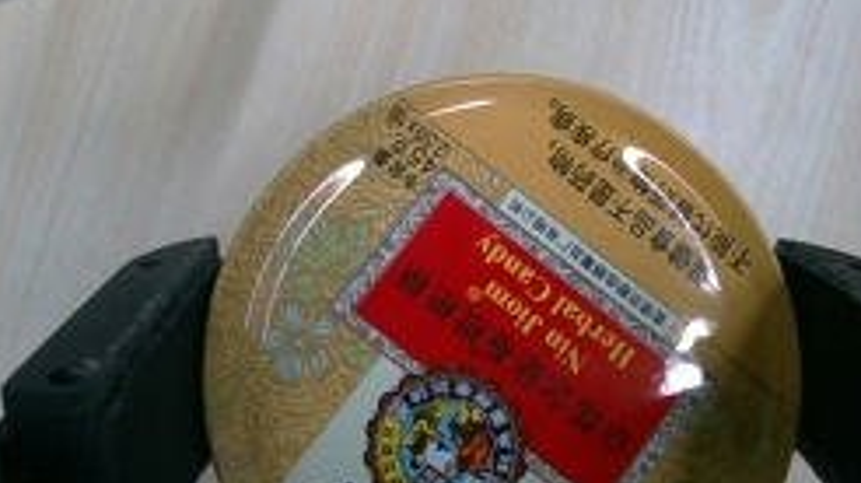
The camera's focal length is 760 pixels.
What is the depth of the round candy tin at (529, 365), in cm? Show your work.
Physical size: about 6.6 cm
Endpoints: (208, 365), (796, 365)
Size in the image = 796 - 208 = 588 px
Depth = focal length * physical size / size in the image = 760 * 6.6 / 588 = 8.5 cm
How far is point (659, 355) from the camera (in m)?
0.08
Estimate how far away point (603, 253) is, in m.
0.09
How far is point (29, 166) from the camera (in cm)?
16.2
